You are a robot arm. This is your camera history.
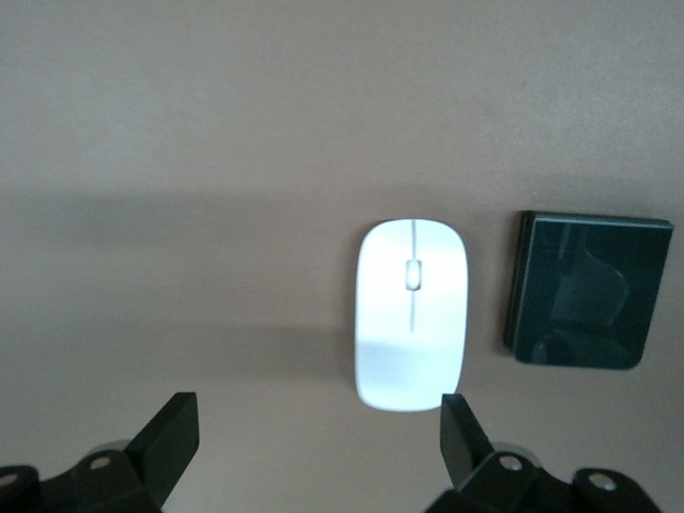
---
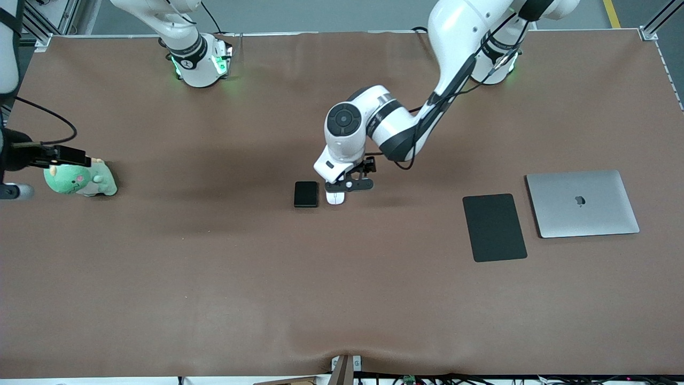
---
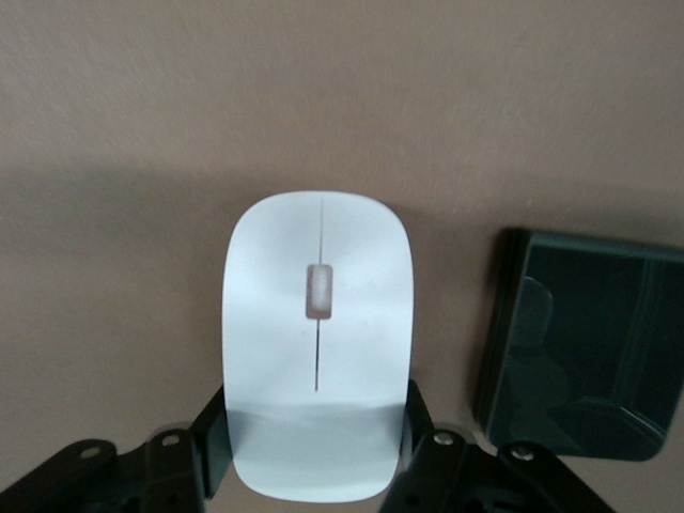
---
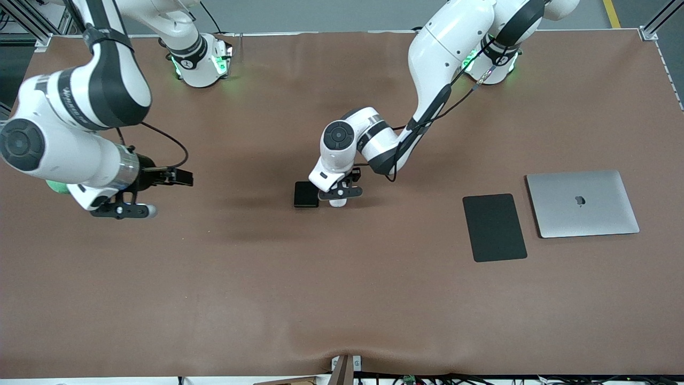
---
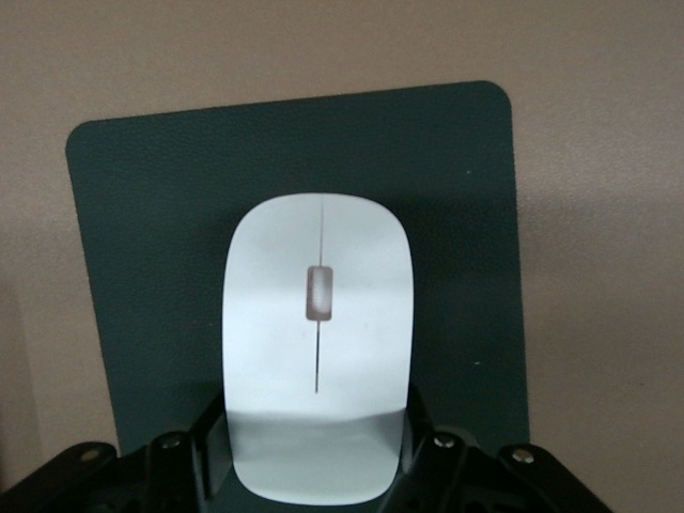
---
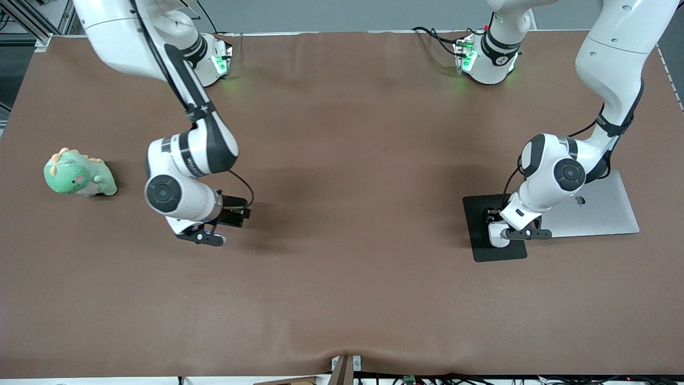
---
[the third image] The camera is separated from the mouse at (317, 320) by thirteen centimetres.
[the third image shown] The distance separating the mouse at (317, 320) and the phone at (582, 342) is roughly ten centimetres.
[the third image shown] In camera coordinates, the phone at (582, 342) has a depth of fifteen centimetres.
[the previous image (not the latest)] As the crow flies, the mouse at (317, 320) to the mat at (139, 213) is eight centimetres.
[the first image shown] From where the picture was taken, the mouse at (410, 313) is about twenty-two centimetres away.
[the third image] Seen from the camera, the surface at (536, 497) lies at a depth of nine centimetres.
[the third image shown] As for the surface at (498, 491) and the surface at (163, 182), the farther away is the surface at (163, 182).
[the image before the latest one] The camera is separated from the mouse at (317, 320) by thirteen centimetres.
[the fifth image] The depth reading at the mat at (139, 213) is fifteen centimetres.
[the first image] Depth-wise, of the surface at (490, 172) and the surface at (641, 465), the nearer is the surface at (490, 172).
